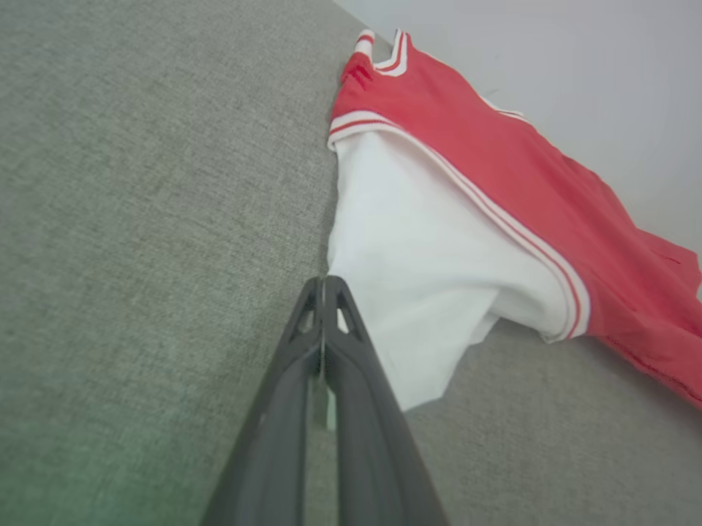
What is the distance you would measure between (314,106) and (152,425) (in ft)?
0.492

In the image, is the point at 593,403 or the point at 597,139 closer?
the point at 593,403

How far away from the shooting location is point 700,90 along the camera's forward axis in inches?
20.77

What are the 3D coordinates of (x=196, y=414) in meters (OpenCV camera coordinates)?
(-0.040, 0.039, 0.087)

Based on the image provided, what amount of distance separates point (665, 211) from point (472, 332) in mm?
742

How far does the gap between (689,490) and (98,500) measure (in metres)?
0.298

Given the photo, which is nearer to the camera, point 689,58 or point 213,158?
point 213,158

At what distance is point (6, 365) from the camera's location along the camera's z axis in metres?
0.069

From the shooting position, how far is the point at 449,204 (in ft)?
0.537

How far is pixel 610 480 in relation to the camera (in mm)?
165

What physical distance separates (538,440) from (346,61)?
227 mm

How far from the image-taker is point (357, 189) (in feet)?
0.468

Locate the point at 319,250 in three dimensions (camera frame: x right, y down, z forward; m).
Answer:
(-0.011, -0.004, 0.130)

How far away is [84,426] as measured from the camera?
0.073 m

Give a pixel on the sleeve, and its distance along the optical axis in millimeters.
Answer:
[420, 263], 142 millimeters

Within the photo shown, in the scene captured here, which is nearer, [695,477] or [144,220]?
[144,220]

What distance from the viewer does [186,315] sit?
0.094 meters

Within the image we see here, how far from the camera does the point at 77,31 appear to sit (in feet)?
0.384
